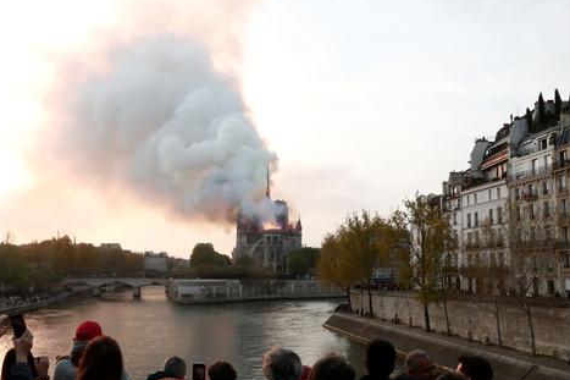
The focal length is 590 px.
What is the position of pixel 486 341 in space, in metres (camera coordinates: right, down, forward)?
(13.82, 10.43, 41.27)

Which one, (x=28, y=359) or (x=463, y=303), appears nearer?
(x=28, y=359)

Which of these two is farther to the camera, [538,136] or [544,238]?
[538,136]

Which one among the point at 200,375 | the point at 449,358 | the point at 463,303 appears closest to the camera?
the point at 200,375

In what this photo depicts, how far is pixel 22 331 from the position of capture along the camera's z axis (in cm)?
555

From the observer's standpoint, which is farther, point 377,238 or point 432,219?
point 377,238

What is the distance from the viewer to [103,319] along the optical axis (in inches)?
2967

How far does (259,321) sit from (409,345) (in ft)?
103

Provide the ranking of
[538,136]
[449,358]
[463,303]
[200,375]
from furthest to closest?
1. [538,136]
2. [463,303]
3. [449,358]
4. [200,375]

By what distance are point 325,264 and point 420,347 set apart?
104ft

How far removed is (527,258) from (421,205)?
974 centimetres

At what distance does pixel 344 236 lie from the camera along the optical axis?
66354mm

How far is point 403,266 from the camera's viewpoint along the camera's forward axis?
49009mm

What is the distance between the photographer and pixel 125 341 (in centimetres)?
5163

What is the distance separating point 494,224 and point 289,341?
24.5 meters

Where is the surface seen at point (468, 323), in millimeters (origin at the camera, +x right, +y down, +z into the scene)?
(13961, 10191, 45789)

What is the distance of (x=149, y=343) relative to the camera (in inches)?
1979

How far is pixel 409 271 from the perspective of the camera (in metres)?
48.1

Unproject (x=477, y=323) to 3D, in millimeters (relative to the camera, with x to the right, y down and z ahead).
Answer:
(14225, 9857, 44335)

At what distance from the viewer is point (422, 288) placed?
4659 centimetres

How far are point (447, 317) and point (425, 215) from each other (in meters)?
8.26

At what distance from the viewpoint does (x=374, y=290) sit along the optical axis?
224ft

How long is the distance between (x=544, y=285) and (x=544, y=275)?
1147 centimetres
